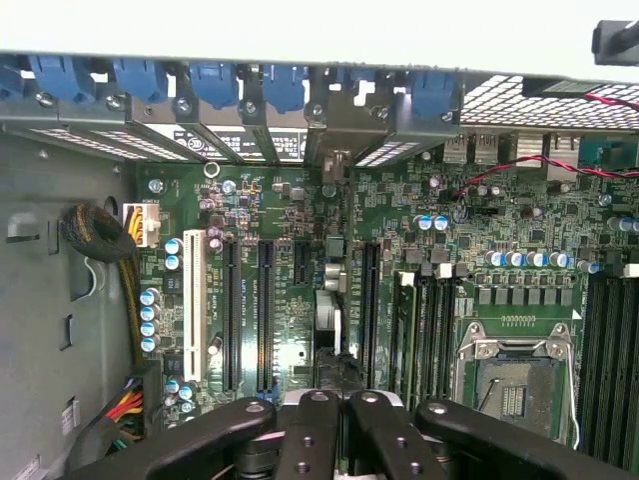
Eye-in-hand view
In this image, the depth of point (245, 331) is roughly 235 mm.
Point (511, 381) has a depth from the camera of 245 mm.
Measured from the camera, the farther of point (332, 36) and point (74, 243) is point (74, 243).
